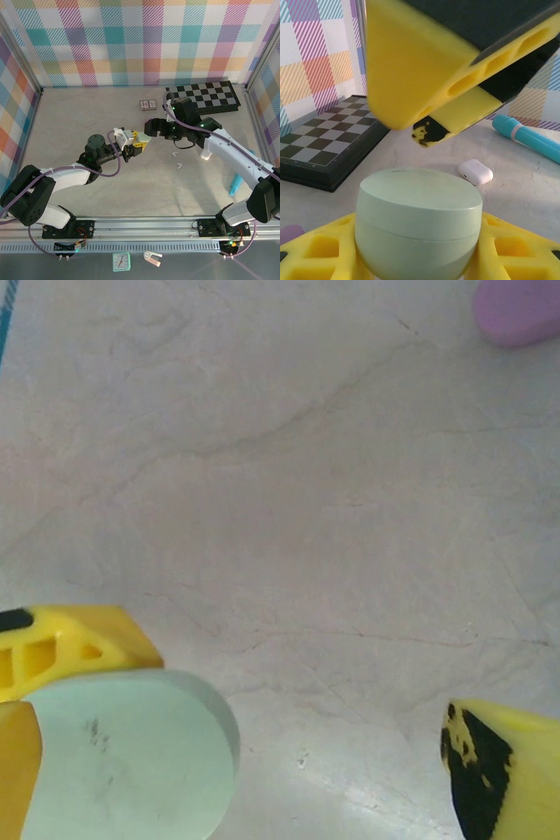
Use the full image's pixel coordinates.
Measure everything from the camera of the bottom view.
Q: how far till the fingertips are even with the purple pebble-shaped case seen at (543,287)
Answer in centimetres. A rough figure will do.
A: 20 cm or so.
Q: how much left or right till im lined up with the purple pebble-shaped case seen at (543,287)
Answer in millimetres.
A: Best guess: 149 mm right.
